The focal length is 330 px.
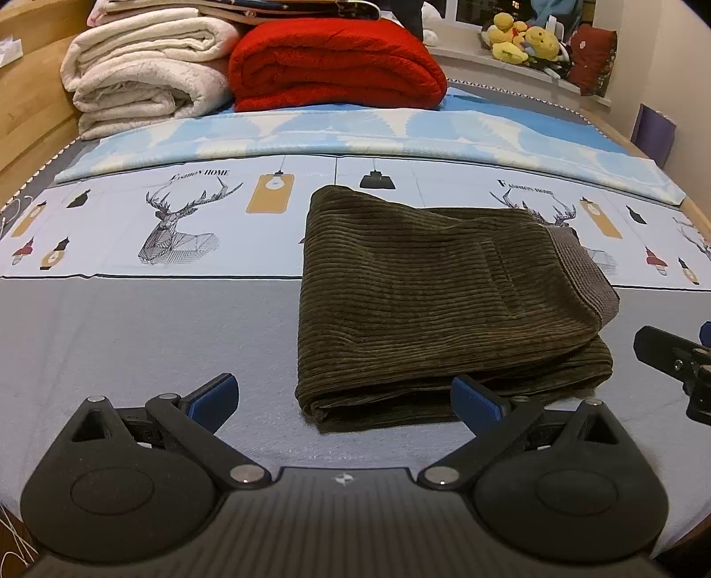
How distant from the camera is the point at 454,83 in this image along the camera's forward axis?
1013mm

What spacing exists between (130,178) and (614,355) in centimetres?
86.7

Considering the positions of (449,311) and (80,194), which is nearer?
(449,311)

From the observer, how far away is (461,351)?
0.782 feet

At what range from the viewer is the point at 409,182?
20.43 inches

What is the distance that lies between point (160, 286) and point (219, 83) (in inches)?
25.90

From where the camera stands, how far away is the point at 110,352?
29.1cm

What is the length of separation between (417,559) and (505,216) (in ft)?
1.262

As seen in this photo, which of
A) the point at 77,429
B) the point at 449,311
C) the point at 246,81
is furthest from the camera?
the point at 246,81

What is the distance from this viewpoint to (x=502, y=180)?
0.545 m

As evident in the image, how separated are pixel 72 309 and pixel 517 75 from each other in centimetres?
157.7

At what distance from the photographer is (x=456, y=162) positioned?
0.579m

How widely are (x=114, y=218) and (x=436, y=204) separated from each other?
53.5 cm

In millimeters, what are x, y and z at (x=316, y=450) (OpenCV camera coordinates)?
(-24, 121, 244)

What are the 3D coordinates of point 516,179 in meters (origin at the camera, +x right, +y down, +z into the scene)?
(0.327, -0.228, 0.552)

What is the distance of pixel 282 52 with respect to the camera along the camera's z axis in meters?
0.624

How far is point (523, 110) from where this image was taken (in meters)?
0.899

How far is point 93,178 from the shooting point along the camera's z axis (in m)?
0.570

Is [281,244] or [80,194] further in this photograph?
[80,194]

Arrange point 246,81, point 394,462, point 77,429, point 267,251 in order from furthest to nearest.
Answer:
point 246,81, point 267,251, point 394,462, point 77,429

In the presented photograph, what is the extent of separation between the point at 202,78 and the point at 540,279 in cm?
85.7

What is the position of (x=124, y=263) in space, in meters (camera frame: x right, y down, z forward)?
(-0.307, -0.048, 0.383)

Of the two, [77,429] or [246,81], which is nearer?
[77,429]
